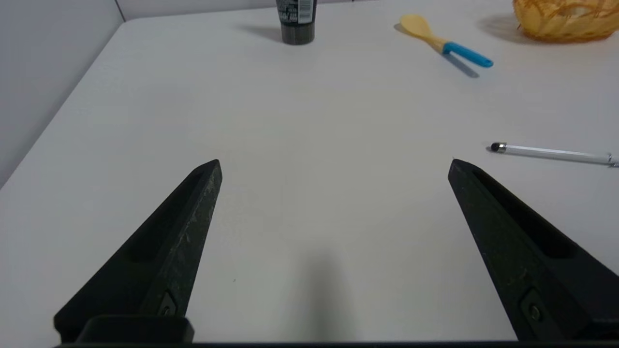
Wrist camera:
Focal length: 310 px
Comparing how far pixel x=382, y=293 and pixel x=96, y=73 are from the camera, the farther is pixel x=96, y=73.
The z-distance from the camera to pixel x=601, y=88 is 342 mm.
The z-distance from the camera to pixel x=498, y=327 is 184 mm.
